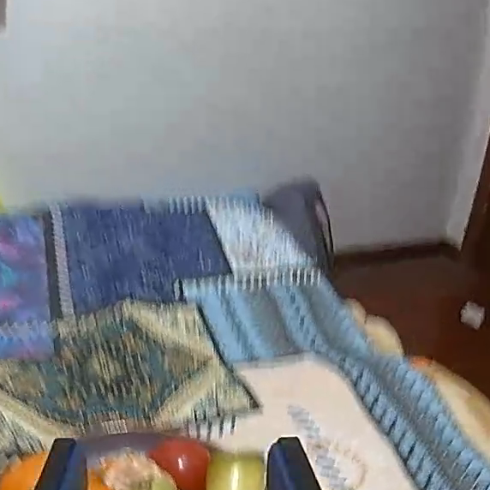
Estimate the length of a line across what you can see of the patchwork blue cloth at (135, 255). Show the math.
Physical size ≈ 19.4 cm
Endpoints: (62, 260), (221, 250)
Size in the image = √((221 - 62)² + (260 - 250)²) = 159 px
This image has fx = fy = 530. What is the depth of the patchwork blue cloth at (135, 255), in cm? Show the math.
Depth = focal length · physical size / size in the image = 530 · 19.4 / 159 = 64.7 cm
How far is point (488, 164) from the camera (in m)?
1.850
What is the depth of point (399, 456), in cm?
39.5
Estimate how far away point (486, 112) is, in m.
1.791
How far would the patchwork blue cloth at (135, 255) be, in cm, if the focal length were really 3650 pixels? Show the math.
Depth = focal length · physical size / size in the image = 3650 · 19.4 / 159 = 445.3 cm
